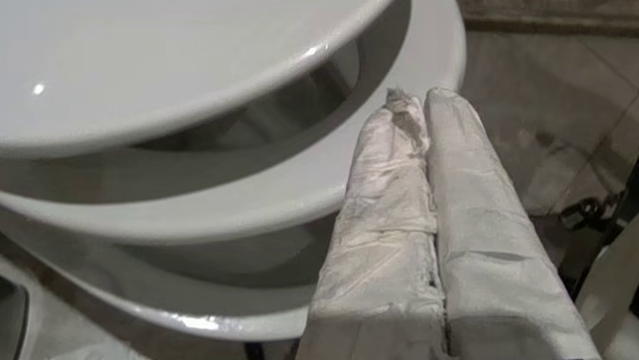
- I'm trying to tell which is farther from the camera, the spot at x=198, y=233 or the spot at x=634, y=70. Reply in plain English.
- The spot at x=634, y=70 is further away.
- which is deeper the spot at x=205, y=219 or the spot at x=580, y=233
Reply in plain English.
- Probably the spot at x=580, y=233.
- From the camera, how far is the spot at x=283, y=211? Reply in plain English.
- Somewhere near 35.1 centimetres.
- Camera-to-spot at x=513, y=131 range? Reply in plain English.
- It's roughly 109.2 centimetres from the lens.
